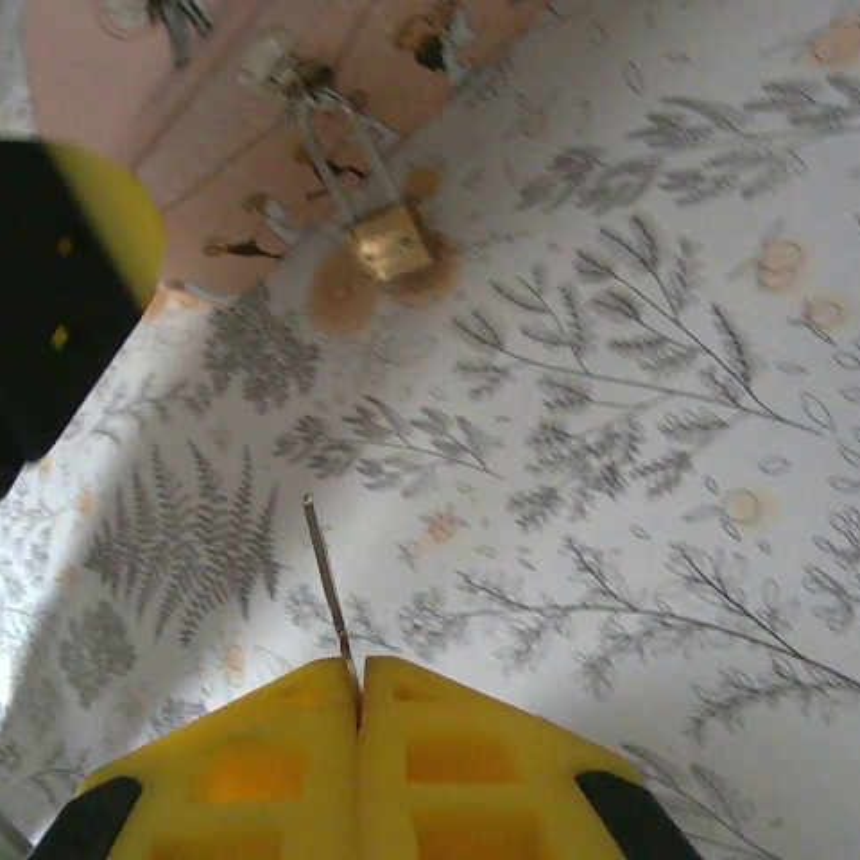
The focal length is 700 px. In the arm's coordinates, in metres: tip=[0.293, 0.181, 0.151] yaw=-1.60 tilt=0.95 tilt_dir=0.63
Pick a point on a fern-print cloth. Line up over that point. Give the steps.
Fern-print cloth: pixel (611, 479)
Going straight down, the gripper lands at: (673, 648)
Error right in the image ≈ -0.010 m
Error up in the image ≈ 0.049 m
Image right, in the arm's axes = (cos(yaw), sin(yaw)) = (cos(-1.60), sin(-1.60)) = (-0.029, -1.000)
Image up, in the arm's axes = (-sin(yaw), cos(yaw)) = (1.000, -0.029)
Move = error right × image right + error up × image up = -0.010 × (-0.029, -1.000) + 0.049 × (1.000, -0.029) = (0.049, 0.009) m
Goal = tip + move = (0.293, 0.181) + (0.049, 0.009) = (0.342, 0.190) m
Distance to move = √(0.049² + 0.009²) = 0.050 m
Lined up before moving (within 0.02 m)? 0.050 ≥ 0.02, so no
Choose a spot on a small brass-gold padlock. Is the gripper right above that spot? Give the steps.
Small brass-gold padlock: pixel (387, 240)
Going straight down, the gripper lands at: (673, 648)
Error right in the image ≈ -0.074 m
Error up in the image ≈ 0.144 m
Image right, in the arm's axes = (cos(yaw), sin(yaw)) = (cos(-1.60), sin(-1.60)) = (-0.029, -1.000)
Image up, in the arm's axes = (-sin(yaw), cos(yaw)) = (1.000, -0.029)
Move = error right × image right + error up × image up = -0.074 × (-0.029, -1.000) + 0.144 × (1.000, -0.029) = (0.146, 0.070) m
Goal = tip + move = (0.293, 0.181) + (0.146, 0.070) = (0.439, 0.251) m
Distance to move = √(0.146² + 0.070²) = 0.162 m
Lined up (within 0.02 m)? 0.162 ≥ 0.02, so no
